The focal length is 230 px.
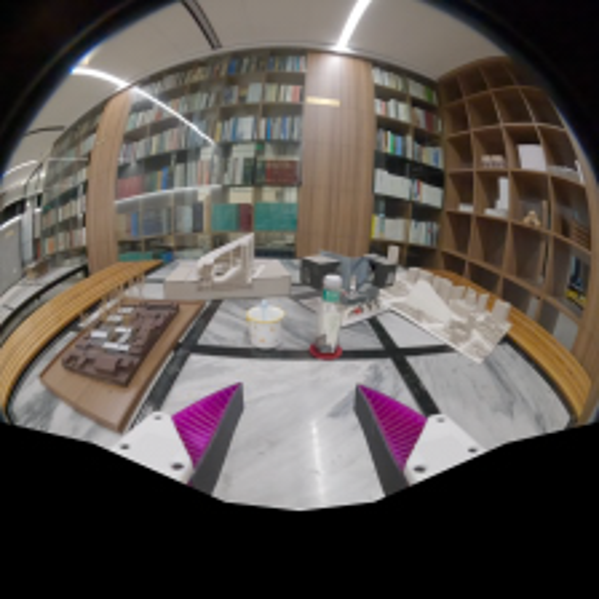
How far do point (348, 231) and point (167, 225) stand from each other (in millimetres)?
1988

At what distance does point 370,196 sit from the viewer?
219.4 cm

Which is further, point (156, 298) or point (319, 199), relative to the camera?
point (319, 199)

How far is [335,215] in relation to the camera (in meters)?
2.25

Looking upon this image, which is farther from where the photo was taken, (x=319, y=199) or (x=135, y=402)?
(x=319, y=199)

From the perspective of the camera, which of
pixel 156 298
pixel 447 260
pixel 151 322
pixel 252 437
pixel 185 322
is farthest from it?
pixel 447 260

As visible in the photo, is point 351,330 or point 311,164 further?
point 311,164

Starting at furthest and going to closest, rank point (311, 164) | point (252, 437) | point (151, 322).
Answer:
point (311, 164)
point (151, 322)
point (252, 437)

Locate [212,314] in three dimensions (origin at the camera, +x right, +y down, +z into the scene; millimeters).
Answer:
(-312, 55, 796)

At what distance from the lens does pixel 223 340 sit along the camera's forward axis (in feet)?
2.11

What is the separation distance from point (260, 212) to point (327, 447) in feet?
7.40

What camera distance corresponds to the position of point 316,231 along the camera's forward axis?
7.554 feet

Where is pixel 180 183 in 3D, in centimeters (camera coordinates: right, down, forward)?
(-128.7, -124.6, 205.3)

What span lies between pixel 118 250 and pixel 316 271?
2836 millimetres

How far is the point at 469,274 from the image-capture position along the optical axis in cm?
197.3

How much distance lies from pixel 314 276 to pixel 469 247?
206.0cm

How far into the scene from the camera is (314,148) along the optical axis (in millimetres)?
1998

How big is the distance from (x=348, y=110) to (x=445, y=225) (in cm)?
171.8

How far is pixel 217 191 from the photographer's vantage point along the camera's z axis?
6.967ft

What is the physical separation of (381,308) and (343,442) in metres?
0.63

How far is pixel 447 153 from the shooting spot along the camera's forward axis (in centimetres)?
193.5

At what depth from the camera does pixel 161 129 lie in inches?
69.44

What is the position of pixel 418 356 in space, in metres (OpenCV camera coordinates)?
(0.344, 0.169, 0.603)
